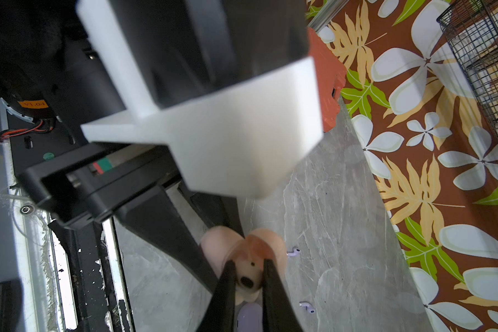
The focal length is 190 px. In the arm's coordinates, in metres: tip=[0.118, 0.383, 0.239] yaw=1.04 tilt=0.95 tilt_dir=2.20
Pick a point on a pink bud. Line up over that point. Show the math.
Pink bud: at (246, 280)
Where the gripper would land: (246, 271)
Error right in the image: about -0.001 m
Error up in the image: about -0.003 m
Image right, in the arm's axes = (cos(yaw), sin(yaw)) = (cos(1.04), sin(1.04)) = (0.506, 0.862)
Image up, in the arm's axes = (-sin(yaw), cos(yaw)) = (-0.862, 0.506)
Move = error right * image right + error up * image up = -0.001 * (0.506, 0.862) + (-0.003) * (-0.862, 0.506) = (0.002, -0.002) m
Target = tip + move = (0.118, 0.383) + (0.002, -0.002) = (0.120, 0.381) m
Distance to move = sqrt(0.002^2 + (-0.002)^2) = 0.003 m
Lined up before the move (within 0.02 m)? 0.003 < 0.02, so yes
